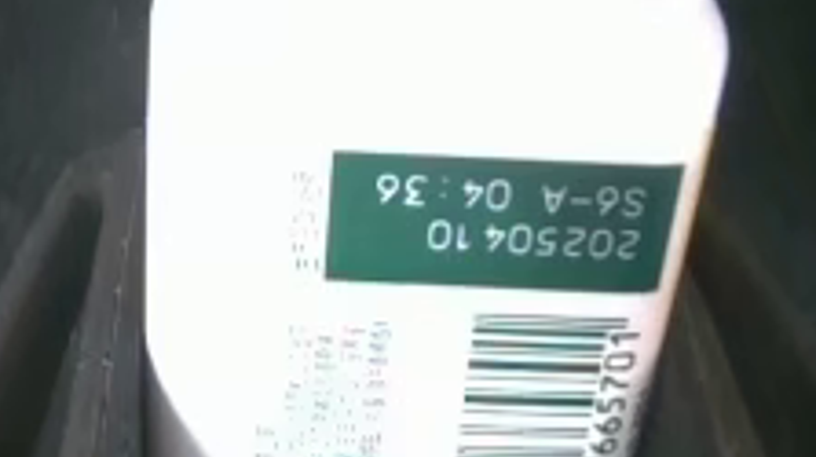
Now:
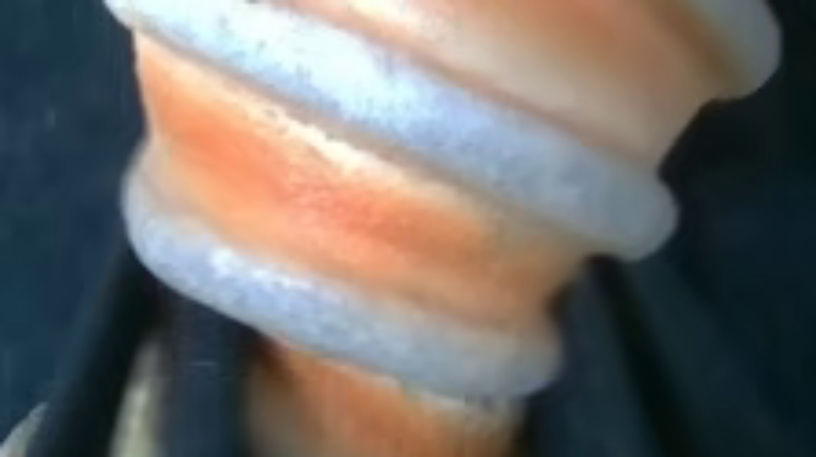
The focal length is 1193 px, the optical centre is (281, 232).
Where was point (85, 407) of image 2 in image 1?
on the gripper
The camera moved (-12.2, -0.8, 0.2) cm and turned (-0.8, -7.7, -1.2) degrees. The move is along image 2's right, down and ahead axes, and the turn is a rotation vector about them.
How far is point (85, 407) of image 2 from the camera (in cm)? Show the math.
Match in image 1: it moves with the camera, so can't triangulate
Depth: about 9.2 cm
